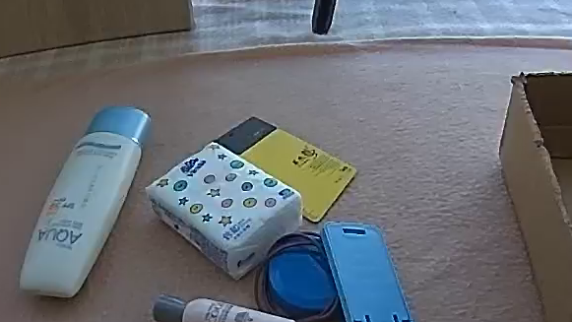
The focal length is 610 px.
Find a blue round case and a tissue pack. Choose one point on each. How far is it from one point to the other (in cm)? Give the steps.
Blue round case: pixel (297, 282), depth ≈ 30.4 cm
Tissue pack: pixel (226, 198), depth ≈ 32.5 cm
Difference in the image plane ≈ 5.7 cm
Depth difference = 32.5 − 30.4 = 2.1 cm
Straight-line distance = √(difference in the image plane² + depth difference²) = √(5.7² + 2.1²) = 6.1 cm
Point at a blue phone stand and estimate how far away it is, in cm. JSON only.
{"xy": [368, 292], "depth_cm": 29.4}
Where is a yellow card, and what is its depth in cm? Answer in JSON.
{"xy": [302, 165], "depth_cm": 37.6}
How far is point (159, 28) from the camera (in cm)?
50.5
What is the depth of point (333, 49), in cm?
46.3
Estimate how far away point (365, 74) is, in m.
0.44
